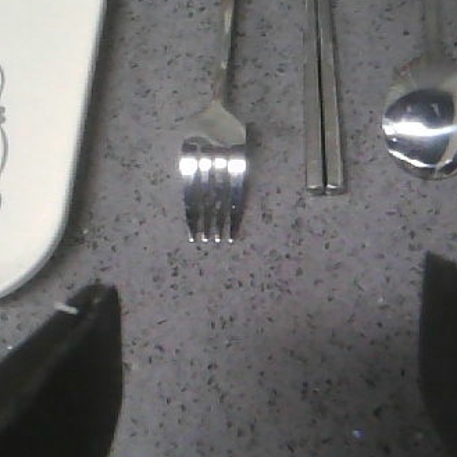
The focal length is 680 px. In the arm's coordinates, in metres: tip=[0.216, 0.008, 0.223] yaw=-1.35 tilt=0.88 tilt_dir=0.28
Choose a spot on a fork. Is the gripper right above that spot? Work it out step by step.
Fork: pixel (214, 145)
Spot straight below the gripper: (305, 424)
Offset right in the image ≈ -0.031 m
Offset up in the image ≈ 0.100 m
Image right, in the arm's axes = (cos(yaw), sin(yaw)) = (cos(-1.35), sin(-1.35)) = (0.219, -0.976)
Image up, in the arm's axes = (-sin(yaw), cos(yaw)) = (0.976, 0.219)
Move = offset right × image right + offset up × image up = -0.031 × (0.219, -0.976) + 0.100 × (0.976, 0.219) = (0.091, 0.052) m
Goal = tip + move = (0.216, 0.008) + (0.091, 0.052) = (0.307, 0.060) m
Length of the move = √(0.091² + 0.052²) = 0.105 m
Lined up (within 0.02 m)? 0.105 ≥ 0.02, so no
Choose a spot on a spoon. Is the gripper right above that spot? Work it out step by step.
Spoon: pixel (429, 115)
Spot straight below the gripper: (305, 424)
Offset right in the image ≈ 0.054 m
Offset up in the image ≈ 0.111 m
Image right, in the arm's axes = (cos(yaw), sin(yaw)) = (cos(-1.35), sin(-1.35)) = (0.219, -0.976)
Image up, in the arm's axes = (-sin(yaw), cos(yaw)) = (0.976, 0.219)
Move = offset right × image right + offset up × image up = 0.054 × (0.219, -0.976) + 0.111 × (0.976, 0.219) = (0.120, -0.028) m
Goal = tip + move = (0.216, 0.008) + (0.120, -0.028) = (0.336, -0.020) m
Length of the move = √(0.120² + (-0.028)²) = 0.123 m
Lined up (within 0.02 m)? 0.123 ≥ 0.02, so no
